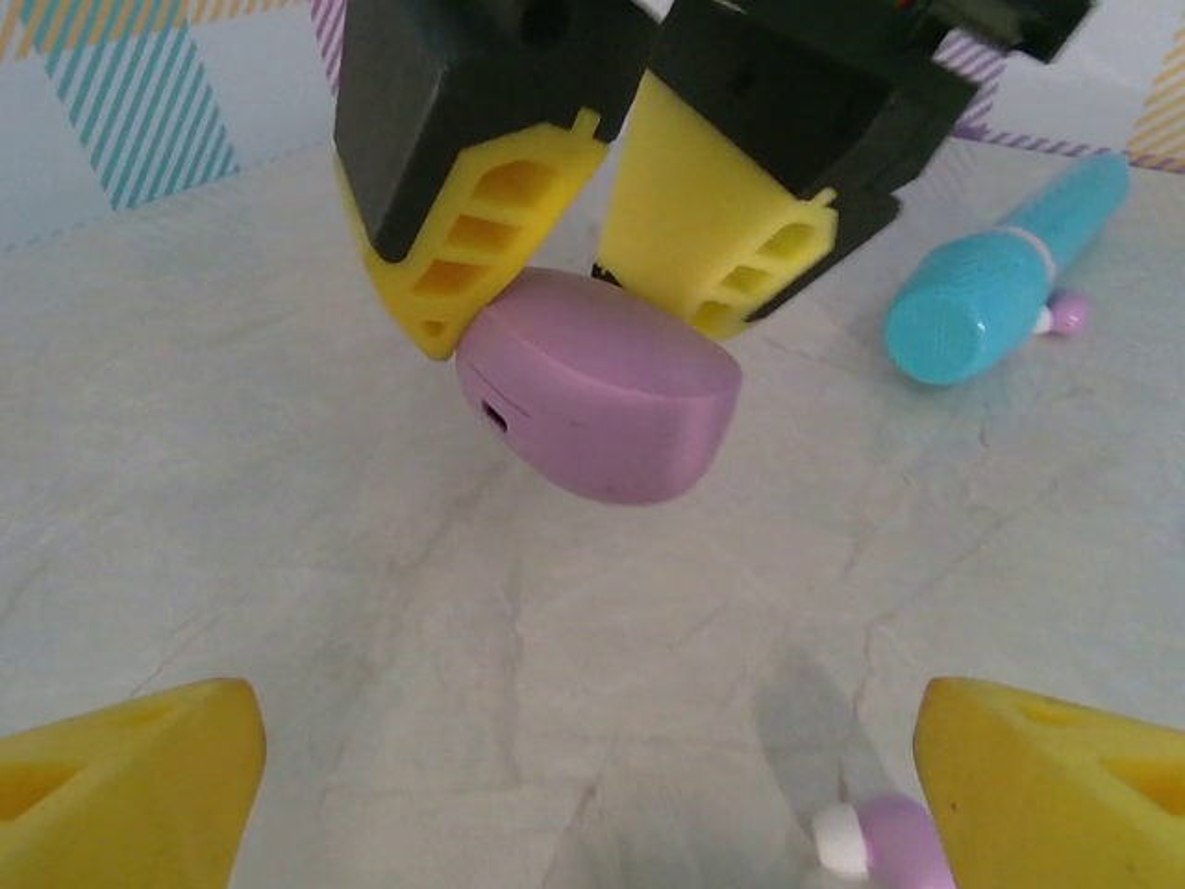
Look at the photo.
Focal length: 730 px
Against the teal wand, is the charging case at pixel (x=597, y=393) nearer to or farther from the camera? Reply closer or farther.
closer
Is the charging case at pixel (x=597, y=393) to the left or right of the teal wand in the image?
left
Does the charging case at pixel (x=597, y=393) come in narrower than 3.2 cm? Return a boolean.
false
